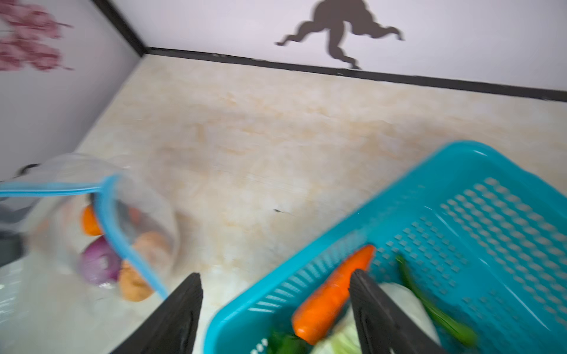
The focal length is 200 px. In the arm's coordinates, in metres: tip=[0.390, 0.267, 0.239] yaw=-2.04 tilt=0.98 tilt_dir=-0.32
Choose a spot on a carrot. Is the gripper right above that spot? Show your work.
Carrot: pixel (331, 294)
Where the gripper would land: (303, 281)
Error right in the image ~ 0.032 m
Error up in the image ~ -0.014 m
Image right, in the arm's axes = (cos(yaw), sin(yaw)) = (cos(-2.04), sin(-2.04)) = (-0.452, -0.892)
Image up, in the arm's axes = (-sin(yaw), cos(yaw)) = (0.892, -0.452)
Move = error right * image right + error up * image up = 0.032 * (-0.452, -0.892) + (-0.014) * (0.892, -0.452) = (-0.027, -0.022) m
Target = tip + move = (0.390, 0.267) + (-0.027, -0.022) = (0.363, 0.245) m
Length of the move = sqrt((-0.027)**2 + (-0.022)**2) = 0.035 m
Lined up (within 0.02 m)? 0.035 >= 0.02, so no
